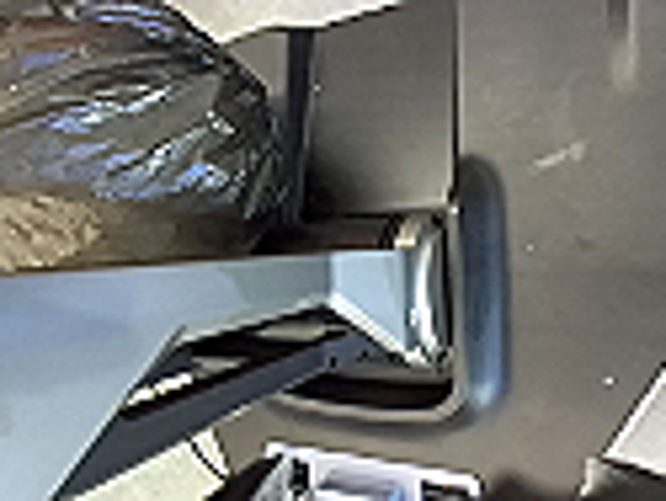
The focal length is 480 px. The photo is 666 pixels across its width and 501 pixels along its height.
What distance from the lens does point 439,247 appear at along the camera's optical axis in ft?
1.178

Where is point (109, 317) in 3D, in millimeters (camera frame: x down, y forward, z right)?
(22, 164, -73)

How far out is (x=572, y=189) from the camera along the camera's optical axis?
35.9 centimetres

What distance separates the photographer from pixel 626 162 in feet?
1.131

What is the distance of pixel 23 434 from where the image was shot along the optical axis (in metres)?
0.141

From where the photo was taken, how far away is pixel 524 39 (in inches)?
15.35

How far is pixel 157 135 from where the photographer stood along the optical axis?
0.344m

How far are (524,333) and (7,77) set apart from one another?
1.292 ft

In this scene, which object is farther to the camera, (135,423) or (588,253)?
(588,253)

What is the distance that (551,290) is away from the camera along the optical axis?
1.165 feet

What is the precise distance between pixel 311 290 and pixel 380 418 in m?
0.169

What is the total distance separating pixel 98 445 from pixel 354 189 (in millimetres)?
373

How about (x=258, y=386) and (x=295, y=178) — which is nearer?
(x=258, y=386)

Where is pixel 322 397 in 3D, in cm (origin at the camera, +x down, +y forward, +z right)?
(13.1, 43.4, -0.9)

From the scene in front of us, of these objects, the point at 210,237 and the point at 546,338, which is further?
the point at 210,237

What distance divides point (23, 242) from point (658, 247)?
423mm

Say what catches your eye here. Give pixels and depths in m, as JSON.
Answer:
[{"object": "shiny dark trash bag", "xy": [114, 125], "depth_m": 0.335}]

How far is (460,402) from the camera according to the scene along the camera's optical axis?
35.7 cm
